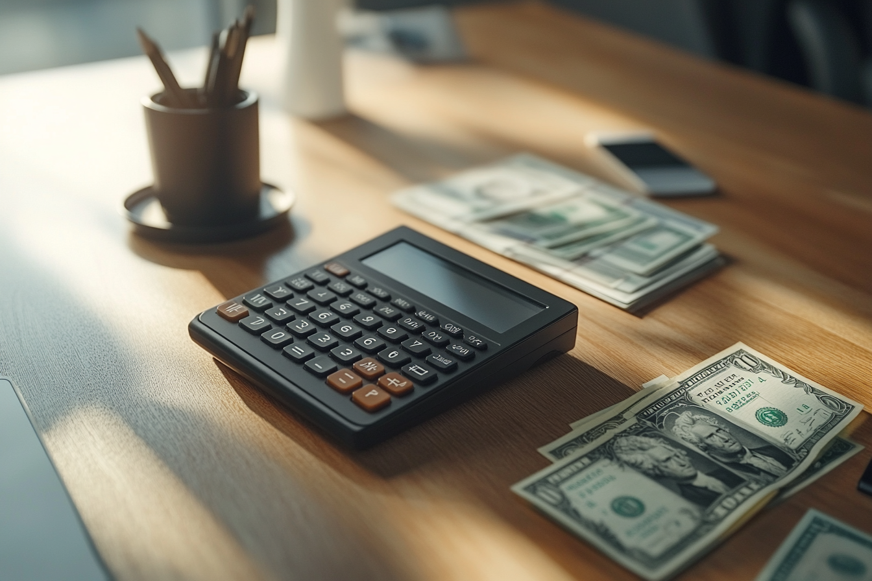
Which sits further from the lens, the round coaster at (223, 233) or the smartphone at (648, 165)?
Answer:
smartphone
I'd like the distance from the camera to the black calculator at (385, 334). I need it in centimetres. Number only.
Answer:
68.2
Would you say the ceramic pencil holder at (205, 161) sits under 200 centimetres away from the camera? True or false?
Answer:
True
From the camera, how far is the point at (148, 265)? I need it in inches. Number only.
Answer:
30.9
